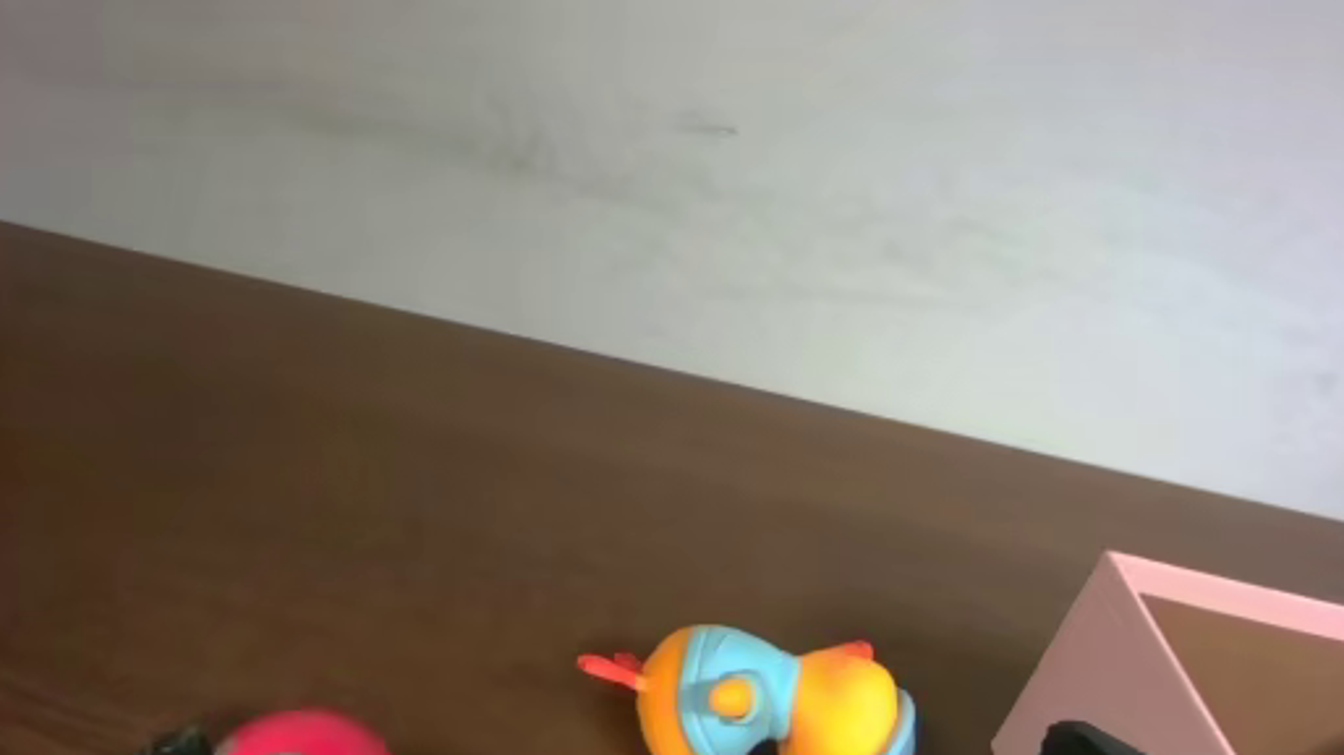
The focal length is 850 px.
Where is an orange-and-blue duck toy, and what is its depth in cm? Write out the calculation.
Pixel: (730, 693)
Opposite edges: (640, 700), (912, 732)
Span in pixels = √((912 − 640)² + (732 − 700)²) = 274 px
True span ≈ 9.6 cm
Distance = focal length × true span ÷ span in pixels = 850 × 9.6 ÷ 274 = 29.8 cm
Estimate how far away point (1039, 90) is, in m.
0.508
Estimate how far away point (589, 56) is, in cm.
53.2
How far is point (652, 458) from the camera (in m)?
0.508
